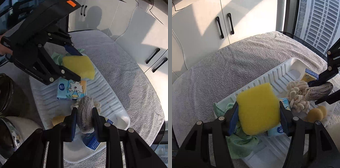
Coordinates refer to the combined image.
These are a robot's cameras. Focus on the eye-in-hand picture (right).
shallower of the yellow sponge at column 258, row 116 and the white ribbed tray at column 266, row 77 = the yellow sponge
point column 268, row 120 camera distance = 9 cm
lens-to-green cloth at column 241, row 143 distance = 9 cm
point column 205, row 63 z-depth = 28 cm
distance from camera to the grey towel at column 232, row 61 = 26 cm
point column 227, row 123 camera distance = 7 cm
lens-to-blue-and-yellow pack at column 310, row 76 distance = 15 cm
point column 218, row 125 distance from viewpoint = 7 cm
